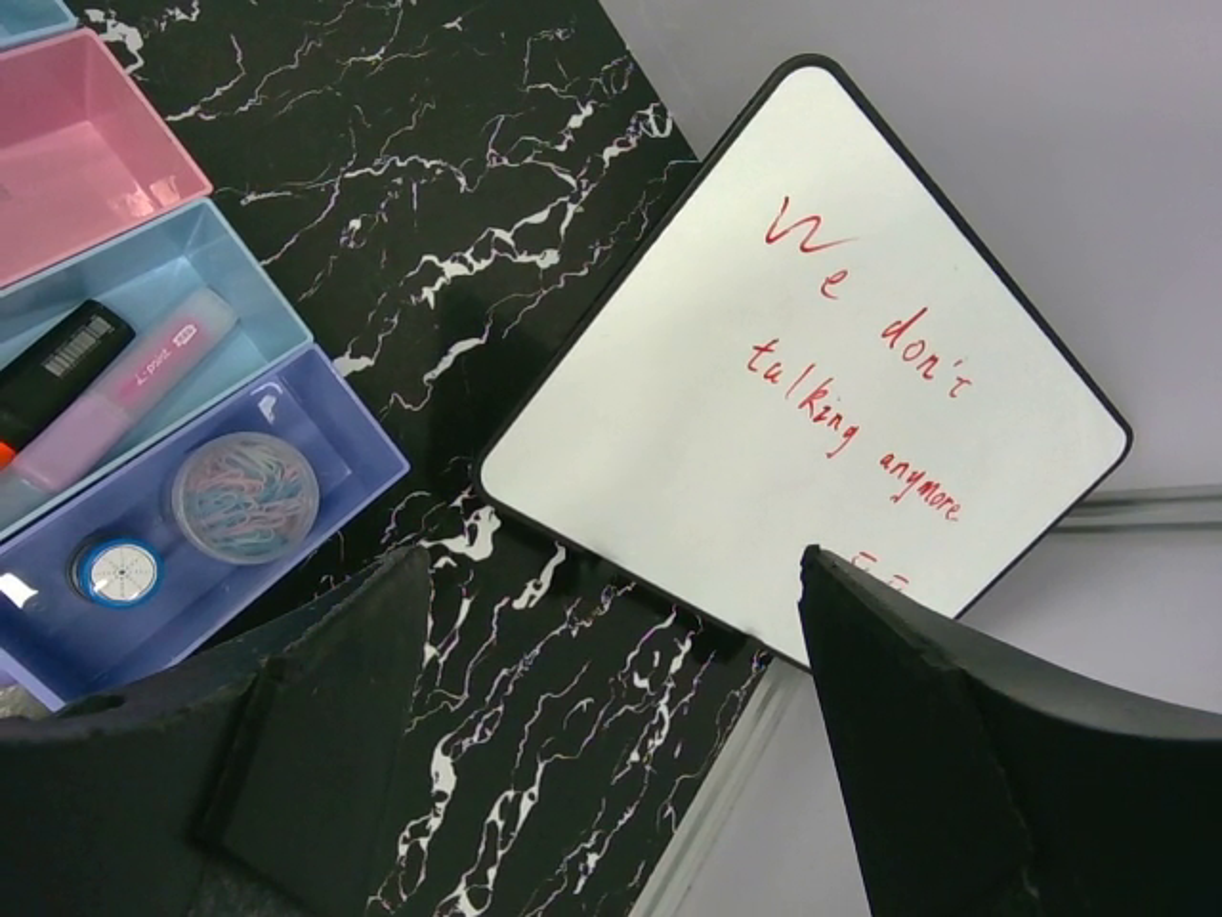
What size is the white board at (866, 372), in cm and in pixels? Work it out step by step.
Physical span ~ 29.5 cm
Endpoints: (689, 605), (973, 233)
Span in the image = sqrt((973 - 689)**2 + (605 - 233)**2) = 468 px
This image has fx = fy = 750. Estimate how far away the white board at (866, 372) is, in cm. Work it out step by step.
Distance from the camera = focal length * physical span / span in the image = 750 * 29.5 / 468 = 47.3 cm
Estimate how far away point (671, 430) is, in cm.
45.1
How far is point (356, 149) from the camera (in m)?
0.437
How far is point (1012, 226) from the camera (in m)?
0.504
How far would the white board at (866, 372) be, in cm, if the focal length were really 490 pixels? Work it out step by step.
Distance from the camera = focal length * physical span / span in the image = 490 * 29.5 / 468 = 30.9 cm
